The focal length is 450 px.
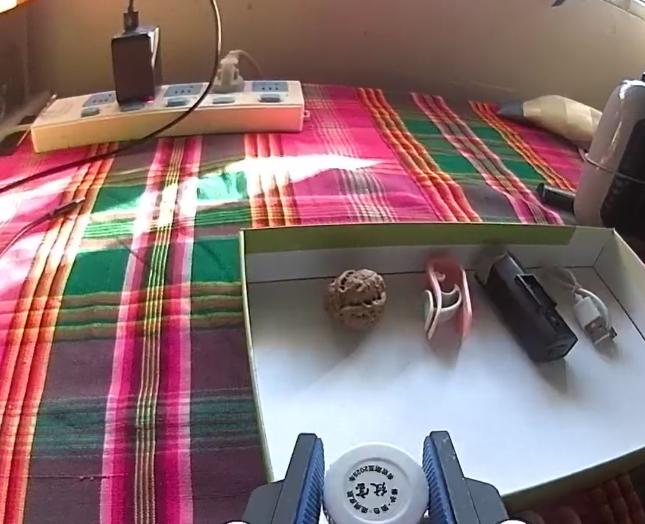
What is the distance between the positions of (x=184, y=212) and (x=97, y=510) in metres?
0.192

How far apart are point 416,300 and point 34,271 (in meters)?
0.226

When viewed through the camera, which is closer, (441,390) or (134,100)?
(441,390)

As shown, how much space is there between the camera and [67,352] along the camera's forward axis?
19.6 centimetres

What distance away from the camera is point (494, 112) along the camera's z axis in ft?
1.689

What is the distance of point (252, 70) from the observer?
0.543 meters

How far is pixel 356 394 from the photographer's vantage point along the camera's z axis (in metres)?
0.190

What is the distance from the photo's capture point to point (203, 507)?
0.484 ft

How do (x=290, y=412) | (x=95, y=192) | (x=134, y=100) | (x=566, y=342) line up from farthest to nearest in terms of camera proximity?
(x=134, y=100) > (x=95, y=192) > (x=566, y=342) > (x=290, y=412)

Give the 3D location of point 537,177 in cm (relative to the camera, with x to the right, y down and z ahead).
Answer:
(19.8, -8.5, 38.8)

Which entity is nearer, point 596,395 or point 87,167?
point 596,395

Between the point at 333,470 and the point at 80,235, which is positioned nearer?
the point at 333,470

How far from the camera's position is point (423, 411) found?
18.6cm

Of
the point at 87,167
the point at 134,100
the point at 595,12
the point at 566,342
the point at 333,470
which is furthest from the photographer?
the point at 595,12

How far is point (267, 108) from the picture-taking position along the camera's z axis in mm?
375

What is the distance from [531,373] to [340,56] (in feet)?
1.547

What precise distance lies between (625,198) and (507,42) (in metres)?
0.361

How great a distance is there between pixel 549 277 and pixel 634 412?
0.341ft

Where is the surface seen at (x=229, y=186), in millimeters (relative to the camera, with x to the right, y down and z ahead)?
(-66, -54, 313)

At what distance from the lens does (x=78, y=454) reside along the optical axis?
157 mm

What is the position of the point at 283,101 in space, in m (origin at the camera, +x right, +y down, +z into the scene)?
(-0.036, -0.142, 0.383)

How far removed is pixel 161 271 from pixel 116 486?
0.122m

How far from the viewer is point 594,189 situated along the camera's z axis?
294mm
